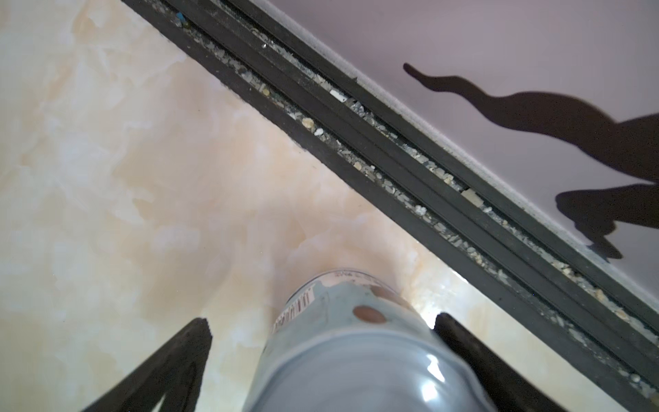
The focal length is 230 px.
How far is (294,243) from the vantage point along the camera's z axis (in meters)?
0.122

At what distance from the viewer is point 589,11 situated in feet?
0.236

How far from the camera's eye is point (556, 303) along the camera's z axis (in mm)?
136

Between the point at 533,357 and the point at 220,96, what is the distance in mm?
208

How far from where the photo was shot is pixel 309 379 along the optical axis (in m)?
0.057

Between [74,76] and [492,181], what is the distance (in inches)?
10.64

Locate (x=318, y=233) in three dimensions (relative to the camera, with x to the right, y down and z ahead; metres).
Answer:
(-0.001, 0.019, 0.122)

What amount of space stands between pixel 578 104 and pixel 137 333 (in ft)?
0.737

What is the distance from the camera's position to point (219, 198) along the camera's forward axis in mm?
124

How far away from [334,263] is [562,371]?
0.124 metres

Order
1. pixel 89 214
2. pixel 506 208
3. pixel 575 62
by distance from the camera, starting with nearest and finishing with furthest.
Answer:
pixel 575 62 → pixel 89 214 → pixel 506 208

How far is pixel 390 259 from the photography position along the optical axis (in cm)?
12.0

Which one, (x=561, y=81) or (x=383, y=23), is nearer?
(x=561, y=81)

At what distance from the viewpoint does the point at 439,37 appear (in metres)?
0.110

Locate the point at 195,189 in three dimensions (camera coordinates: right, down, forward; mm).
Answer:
(-67, -3, 124)

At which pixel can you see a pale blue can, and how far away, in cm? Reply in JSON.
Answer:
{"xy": [342, 356], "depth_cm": 5.8}

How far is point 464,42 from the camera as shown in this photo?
105mm

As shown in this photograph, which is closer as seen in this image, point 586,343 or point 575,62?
point 575,62
